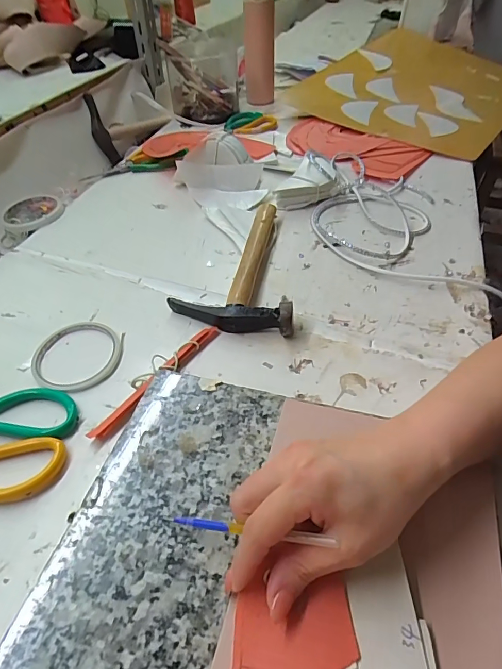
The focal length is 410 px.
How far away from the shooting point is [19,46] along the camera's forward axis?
81.8 centimetres

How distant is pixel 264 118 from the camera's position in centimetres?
87.4

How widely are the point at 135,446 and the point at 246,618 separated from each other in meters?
0.14

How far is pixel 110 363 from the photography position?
414 millimetres

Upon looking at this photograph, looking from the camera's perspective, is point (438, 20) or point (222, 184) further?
point (438, 20)

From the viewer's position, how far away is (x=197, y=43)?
1.00m

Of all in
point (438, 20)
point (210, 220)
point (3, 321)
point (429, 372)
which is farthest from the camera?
point (438, 20)

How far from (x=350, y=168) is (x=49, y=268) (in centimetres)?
49.5

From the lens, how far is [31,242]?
56.8cm

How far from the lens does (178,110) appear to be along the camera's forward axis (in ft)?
2.83

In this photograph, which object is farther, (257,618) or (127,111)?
(127,111)

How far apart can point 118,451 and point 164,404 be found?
52 millimetres

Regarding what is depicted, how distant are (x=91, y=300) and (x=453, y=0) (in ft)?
4.93

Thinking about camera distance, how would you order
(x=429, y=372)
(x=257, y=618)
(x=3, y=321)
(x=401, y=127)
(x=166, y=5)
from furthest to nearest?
(x=166, y=5) → (x=401, y=127) → (x=3, y=321) → (x=429, y=372) → (x=257, y=618)

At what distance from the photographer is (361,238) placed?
0.56 m

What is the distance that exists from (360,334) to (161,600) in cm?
29.8

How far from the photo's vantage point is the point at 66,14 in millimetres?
1002

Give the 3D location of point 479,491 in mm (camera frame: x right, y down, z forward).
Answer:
(155, 107, 281)

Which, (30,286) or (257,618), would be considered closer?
(257,618)

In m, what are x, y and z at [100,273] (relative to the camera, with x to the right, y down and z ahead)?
(-0.188, -0.076, 0.517)

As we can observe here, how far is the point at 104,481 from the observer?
1.002 feet

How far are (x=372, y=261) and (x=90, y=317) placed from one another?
0.34 metres

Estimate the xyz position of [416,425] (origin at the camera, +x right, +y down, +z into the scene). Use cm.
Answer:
(10.5, 5.8, 26.1)
